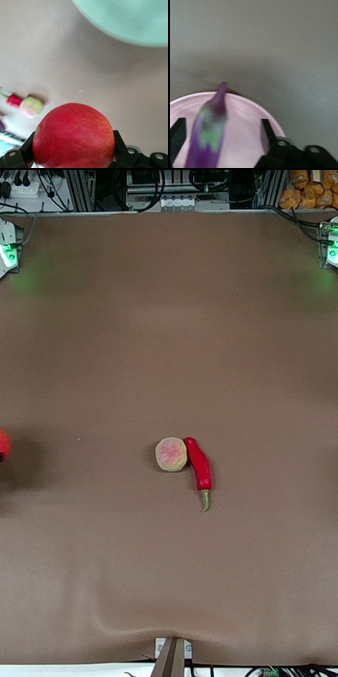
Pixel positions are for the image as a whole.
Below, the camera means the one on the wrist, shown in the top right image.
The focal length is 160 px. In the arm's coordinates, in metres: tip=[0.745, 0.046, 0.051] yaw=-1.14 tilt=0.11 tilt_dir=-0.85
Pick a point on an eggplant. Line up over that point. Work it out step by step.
Eggplant: pixel (209, 132)
Spot straight below the gripper: (223, 129)
Offset right in the image ≈ -0.015 m
Offset up in the image ≈ -0.001 m
Image right, in the arm's axes = (cos(yaw), sin(yaw)) = (cos(-1.14), sin(-1.14)) = (0.418, -0.909)
Image up, in the arm's axes = (-sin(yaw), cos(yaw)) = (0.909, 0.418)
Move = offset right × image right + offset up × image up = -0.015 × (0.418, -0.909) + (-0.001) × (0.909, 0.418) = (-0.007, 0.013) m
Goal = tip + move = (0.745, 0.046) + (-0.007, 0.013) = (0.738, 0.059) m
Distance to move = √((-0.007)² + 0.013²) = 0.015 m
Lined up before moving (within 0.02 m)? 0.015 < 0.02, so yes
